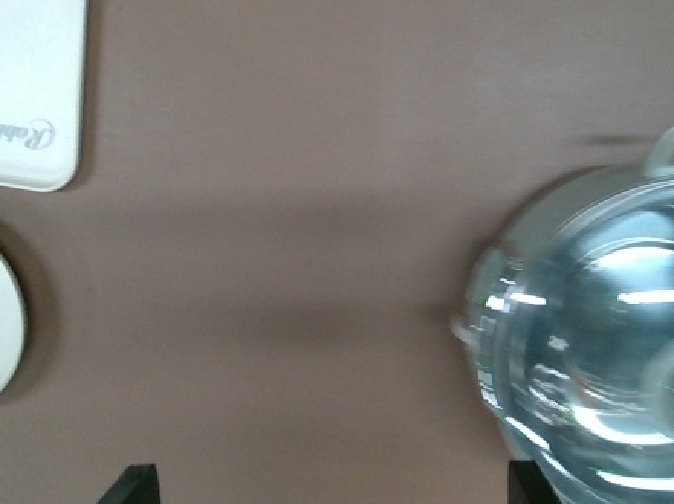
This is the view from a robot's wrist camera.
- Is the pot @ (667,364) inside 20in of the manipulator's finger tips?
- Yes.
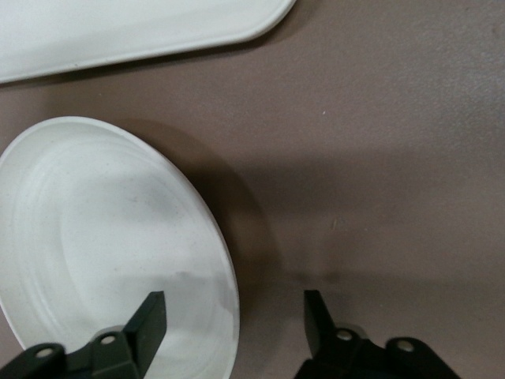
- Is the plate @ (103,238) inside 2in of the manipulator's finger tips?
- No.
